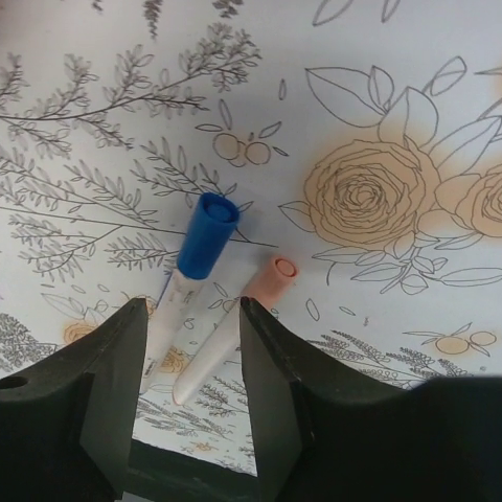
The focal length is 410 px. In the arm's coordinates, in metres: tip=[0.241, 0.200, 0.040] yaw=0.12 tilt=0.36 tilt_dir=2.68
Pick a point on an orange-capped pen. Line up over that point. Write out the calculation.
Orange-capped pen: at (271, 283)
Spot straight below the gripper: (203, 282)
Gap right in the picture ≈ 0.025 m
Gap up in the picture ≈ -0.003 m
Picture right, in the arm's axes = (cos(yaw), sin(yaw)) = (cos(0.12), sin(0.12)) = (0.993, 0.120)
Picture up, in the arm's axes = (-sin(yaw), cos(yaw)) = (-0.120, 0.993)
Move = gap right × picture right + gap up × picture up = 0.025 × (0.993, 0.120) + (-0.003) × (-0.120, 0.993) = (0.025, 0.000) m
Target = tip + move = (0.241, 0.200) + (0.025, 0.000) = (0.266, 0.200) m
Distance to move = √(0.025² + 0.000²) = 0.025 m
Lined up already (within 0.02 m)? 0.025 ≥ 0.02, so no
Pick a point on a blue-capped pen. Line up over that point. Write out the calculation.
Blue-capped pen: at (206, 235)
Spot straight below the gripper: (203, 282)
Gap right in the picture ≈ 0.001 m
Gap up in the picture ≈ 0.024 m
Picture right, in the arm's axes = (cos(yaw), sin(yaw)) = (cos(0.12), sin(0.12)) = (0.993, 0.120)
Picture up, in the arm's axes = (-sin(yaw), cos(yaw)) = (-0.120, 0.993)
Move = gap right × picture right + gap up × picture up = 0.001 × (0.993, 0.120) + 0.024 × (-0.120, 0.993) = (-0.002, 0.024) m
Target = tip + move = (0.241, 0.200) + (-0.002, 0.024) = (0.239, 0.224) m
Distance to move = √((-0.002)² + 0.024²) = 0.024 m
Lined up already (within 0.02 m)? 0.024 ≥ 0.02, so no
